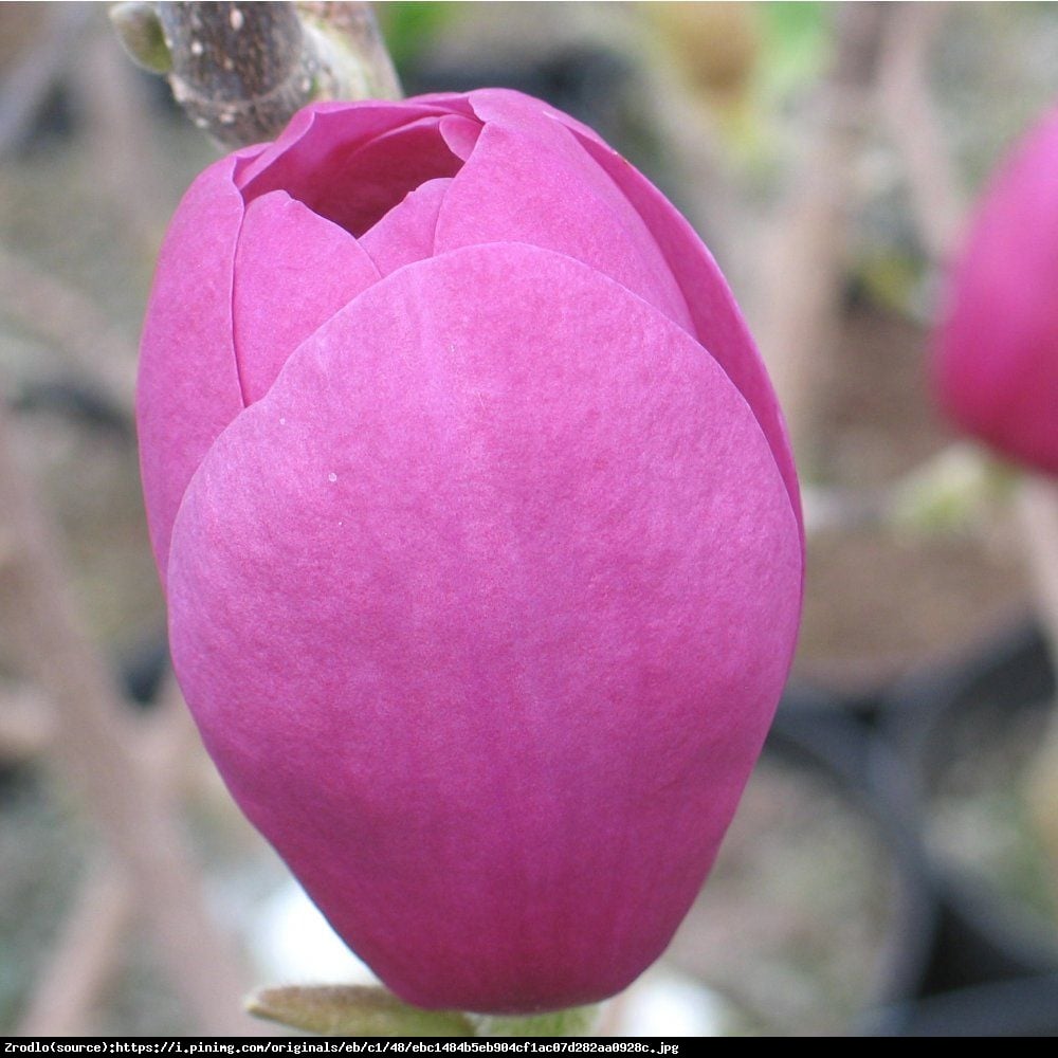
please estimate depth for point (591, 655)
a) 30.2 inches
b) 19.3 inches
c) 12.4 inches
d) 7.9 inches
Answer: d
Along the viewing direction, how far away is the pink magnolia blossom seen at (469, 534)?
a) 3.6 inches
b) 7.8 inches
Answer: b
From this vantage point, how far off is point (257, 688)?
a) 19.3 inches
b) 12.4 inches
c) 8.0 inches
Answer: c
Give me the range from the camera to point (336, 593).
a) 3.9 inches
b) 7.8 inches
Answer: b
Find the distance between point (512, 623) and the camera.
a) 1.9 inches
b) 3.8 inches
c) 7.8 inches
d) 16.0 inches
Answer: c
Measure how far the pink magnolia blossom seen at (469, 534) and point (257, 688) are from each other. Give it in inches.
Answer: 1.0 inches.
